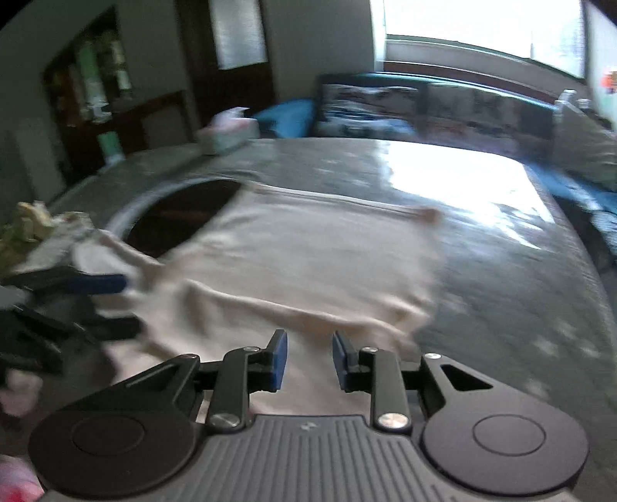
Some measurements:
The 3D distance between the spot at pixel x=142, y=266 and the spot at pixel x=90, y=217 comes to 339 mm.
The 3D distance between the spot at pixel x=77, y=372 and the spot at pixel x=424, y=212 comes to 435 mm.
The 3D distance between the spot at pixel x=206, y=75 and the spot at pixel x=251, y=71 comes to 492 mm.
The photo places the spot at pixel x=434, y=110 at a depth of 1467 mm.
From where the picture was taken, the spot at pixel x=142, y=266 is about 314 mm away.
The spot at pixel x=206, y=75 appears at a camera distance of 2141 mm.
